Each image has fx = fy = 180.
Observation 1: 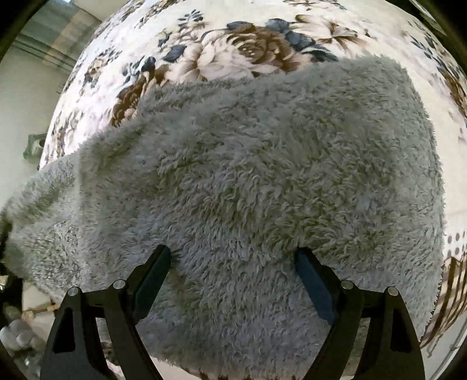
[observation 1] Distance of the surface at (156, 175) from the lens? 133 millimetres
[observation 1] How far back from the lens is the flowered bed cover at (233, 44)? 187 millimetres
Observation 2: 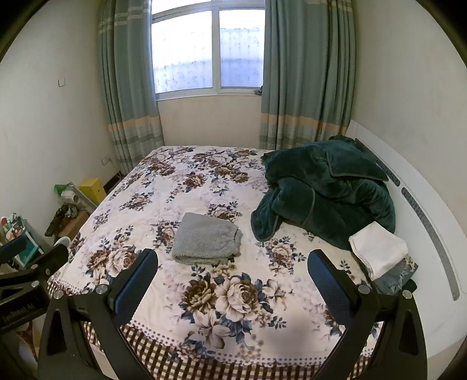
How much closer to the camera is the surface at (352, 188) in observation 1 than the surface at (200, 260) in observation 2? 687 millimetres
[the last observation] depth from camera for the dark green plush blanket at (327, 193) 873 millimetres
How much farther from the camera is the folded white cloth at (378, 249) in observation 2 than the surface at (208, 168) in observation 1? 529 millimetres
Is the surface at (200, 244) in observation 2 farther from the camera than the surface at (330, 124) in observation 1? yes
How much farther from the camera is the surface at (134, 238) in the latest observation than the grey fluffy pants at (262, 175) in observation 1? 763 millimetres
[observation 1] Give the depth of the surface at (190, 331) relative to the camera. 107 millimetres
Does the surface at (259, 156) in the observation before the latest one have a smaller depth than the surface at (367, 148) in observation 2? yes
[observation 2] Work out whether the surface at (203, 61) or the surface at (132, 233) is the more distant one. the surface at (203, 61)
